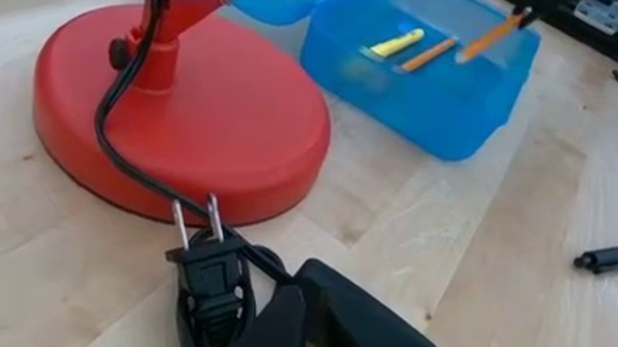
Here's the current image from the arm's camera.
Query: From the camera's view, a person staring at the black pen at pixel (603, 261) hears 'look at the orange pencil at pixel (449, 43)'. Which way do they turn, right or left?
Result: Left
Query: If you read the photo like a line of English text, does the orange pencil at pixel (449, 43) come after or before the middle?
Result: After
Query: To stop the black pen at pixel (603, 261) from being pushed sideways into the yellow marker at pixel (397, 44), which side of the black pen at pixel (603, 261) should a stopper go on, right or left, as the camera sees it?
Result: Left
